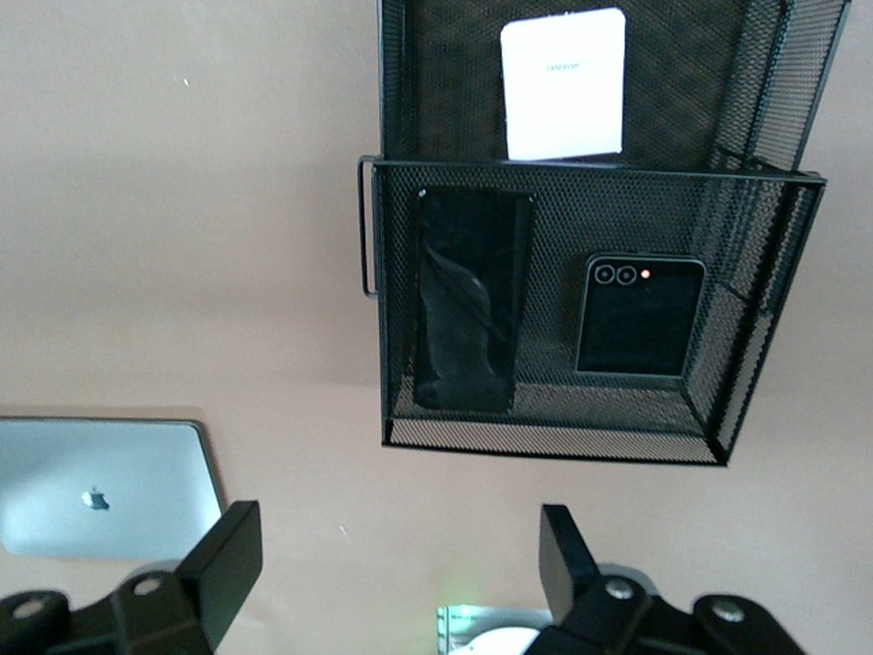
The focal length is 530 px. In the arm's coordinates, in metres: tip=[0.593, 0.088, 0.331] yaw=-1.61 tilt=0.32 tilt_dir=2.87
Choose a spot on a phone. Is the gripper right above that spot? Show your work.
Phone: pixel (641, 300)
Going straight down, the gripper lands at: (442, 293)
Offset right in the image: about 0.126 m
Offset up in the image: about -0.001 m
Image right, in the arm's axes = (cos(yaw), sin(yaw)) = (cos(-1.61), sin(-1.61)) = (-0.039, -0.999)
Image up, in the arm's axes = (-sin(yaw), cos(yaw)) = (0.999, -0.039)
Move = offset right * image right + offset up * image up = 0.126 * (-0.039, -0.999) + (-0.001) * (0.999, -0.039) = (-0.006, -0.126) m
Target = tip + move = (0.593, 0.088) + (-0.006, -0.126) = (0.587, -0.038) m
Length of the move = sqrt((-0.006)^2 + (-0.126)^2) = 0.126 m
Lined up (within 0.02 m)? 0.126 >= 0.02, so no
